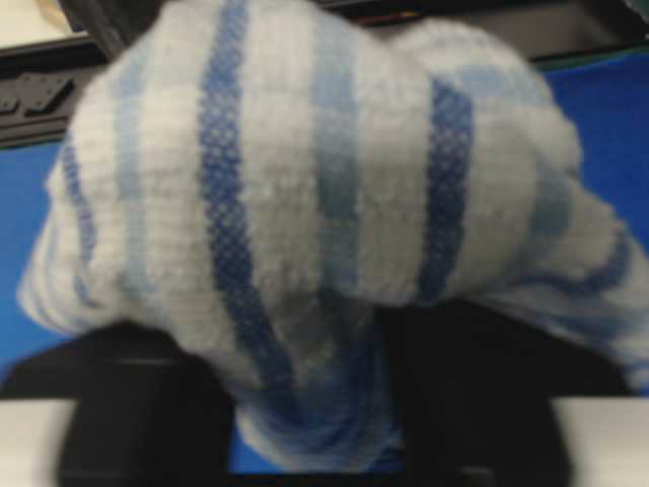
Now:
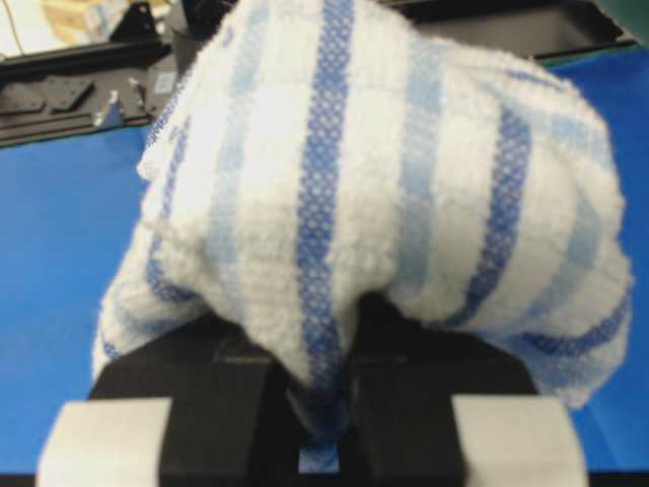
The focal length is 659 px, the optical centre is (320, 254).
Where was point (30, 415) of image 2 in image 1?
out of view
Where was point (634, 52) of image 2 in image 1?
out of view
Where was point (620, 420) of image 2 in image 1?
out of view
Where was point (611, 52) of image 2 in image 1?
[643, 51]
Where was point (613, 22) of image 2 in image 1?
[641, 18]
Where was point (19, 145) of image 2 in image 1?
out of view
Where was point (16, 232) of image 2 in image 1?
out of view
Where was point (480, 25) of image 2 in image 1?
[492, 19]
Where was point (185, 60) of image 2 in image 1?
hidden
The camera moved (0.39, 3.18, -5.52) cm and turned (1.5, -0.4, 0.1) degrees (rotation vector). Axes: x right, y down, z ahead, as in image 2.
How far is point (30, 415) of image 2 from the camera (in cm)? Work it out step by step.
In image 1: out of view, so can't triangulate
Estimated depth ~ 43.1 cm
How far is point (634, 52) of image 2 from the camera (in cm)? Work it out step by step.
In image 1: out of view, so can't triangulate
Estimated depth ~ 64.1 cm
